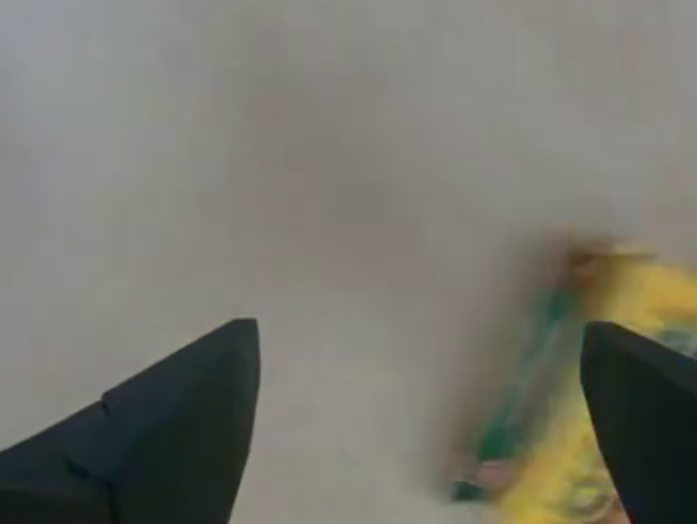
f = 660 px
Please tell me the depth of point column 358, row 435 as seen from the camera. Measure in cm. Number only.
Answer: 15.7
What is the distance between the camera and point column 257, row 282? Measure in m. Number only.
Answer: 0.147
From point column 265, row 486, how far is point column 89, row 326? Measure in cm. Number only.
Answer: 5.6
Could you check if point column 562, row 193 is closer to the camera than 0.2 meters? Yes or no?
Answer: yes
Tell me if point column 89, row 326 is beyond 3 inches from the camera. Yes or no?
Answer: yes
